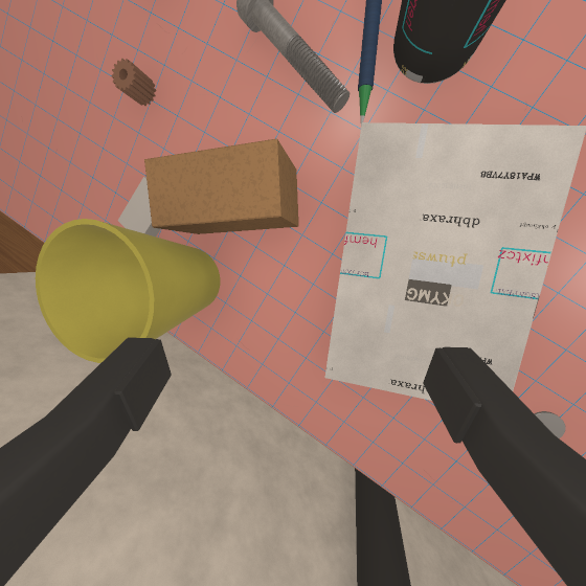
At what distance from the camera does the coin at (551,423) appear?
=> about 189 millimetres
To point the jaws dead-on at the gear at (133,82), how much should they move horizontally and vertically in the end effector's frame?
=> 134 millimetres to the left and 109 millimetres up
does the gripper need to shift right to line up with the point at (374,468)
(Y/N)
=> Y
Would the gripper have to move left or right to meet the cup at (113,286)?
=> left
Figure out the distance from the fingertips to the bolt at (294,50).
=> about 211 millimetres
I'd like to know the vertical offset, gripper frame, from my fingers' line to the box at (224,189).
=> 39 millimetres up
